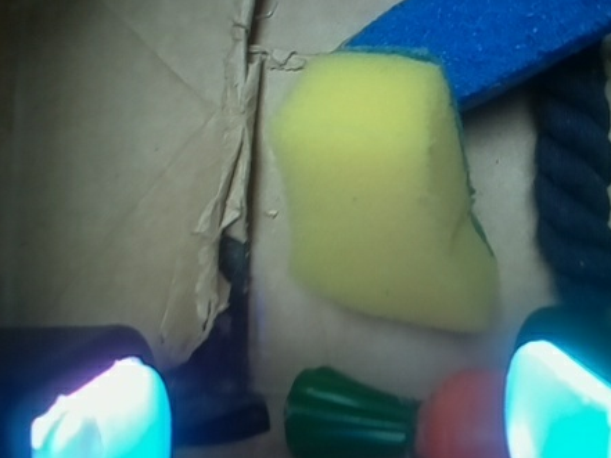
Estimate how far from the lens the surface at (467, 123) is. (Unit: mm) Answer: Its depth is about 113 mm.
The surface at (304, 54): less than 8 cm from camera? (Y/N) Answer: N.
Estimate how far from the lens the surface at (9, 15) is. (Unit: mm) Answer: Close to 149 mm.
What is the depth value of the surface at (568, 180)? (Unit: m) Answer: Approximately 0.099 m.
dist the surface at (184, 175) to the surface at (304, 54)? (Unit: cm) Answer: Best guess: 4.9 cm.
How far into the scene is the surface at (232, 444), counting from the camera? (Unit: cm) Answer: Close to 12.4 cm.
